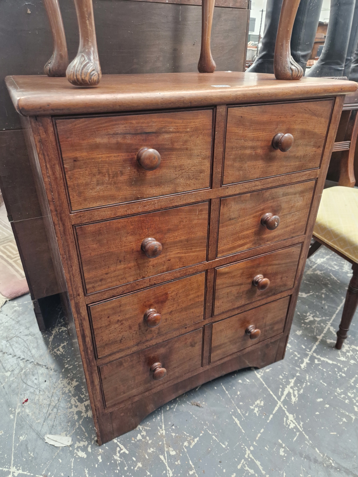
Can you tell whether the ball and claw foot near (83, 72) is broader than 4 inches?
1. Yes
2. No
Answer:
2. No
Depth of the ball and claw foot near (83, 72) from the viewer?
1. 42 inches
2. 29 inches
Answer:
2. 29 inches
